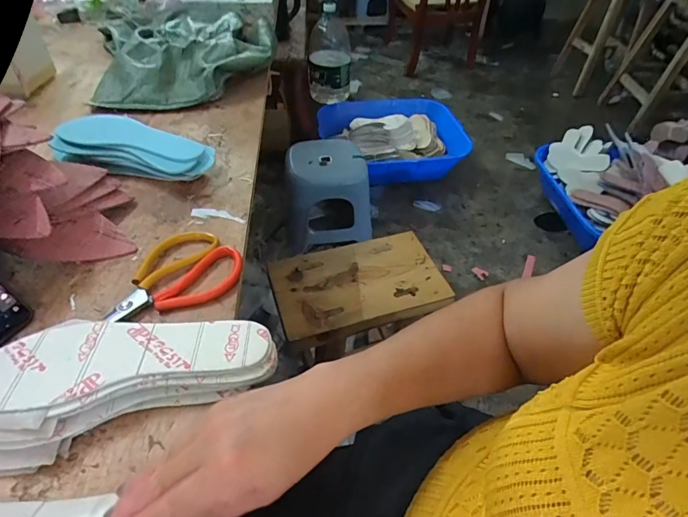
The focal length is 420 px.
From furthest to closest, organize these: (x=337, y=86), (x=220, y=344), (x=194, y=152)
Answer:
(x=337, y=86)
(x=194, y=152)
(x=220, y=344)

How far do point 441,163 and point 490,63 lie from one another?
54.02 inches

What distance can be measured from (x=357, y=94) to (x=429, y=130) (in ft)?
2.660

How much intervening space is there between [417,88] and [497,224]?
1.299m

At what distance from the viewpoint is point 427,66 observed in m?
2.543

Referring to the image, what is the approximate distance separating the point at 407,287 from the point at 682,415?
2.098 feet

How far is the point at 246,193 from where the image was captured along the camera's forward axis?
0.570 meters

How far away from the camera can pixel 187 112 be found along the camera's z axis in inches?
28.03

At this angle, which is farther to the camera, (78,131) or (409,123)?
(409,123)

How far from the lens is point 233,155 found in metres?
0.629

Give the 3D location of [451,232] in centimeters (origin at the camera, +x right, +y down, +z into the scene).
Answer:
(41.3, -10.0, 160.4)

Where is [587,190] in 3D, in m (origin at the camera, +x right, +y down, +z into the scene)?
(0.854, -0.238, 1.470)

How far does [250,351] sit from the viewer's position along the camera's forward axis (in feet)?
1.189

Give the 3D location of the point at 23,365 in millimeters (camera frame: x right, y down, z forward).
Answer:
(-258, 86, 338)

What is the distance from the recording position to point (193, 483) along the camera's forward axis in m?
0.251

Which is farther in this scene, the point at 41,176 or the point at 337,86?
the point at 337,86

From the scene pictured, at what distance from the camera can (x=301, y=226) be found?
137.7 cm

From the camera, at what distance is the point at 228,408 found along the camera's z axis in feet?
0.907

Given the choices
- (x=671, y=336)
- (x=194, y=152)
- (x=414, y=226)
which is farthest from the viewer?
(x=414, y=226)

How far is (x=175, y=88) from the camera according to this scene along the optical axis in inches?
29.56

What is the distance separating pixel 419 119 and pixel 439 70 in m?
0.964

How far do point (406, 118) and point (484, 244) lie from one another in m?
0.644
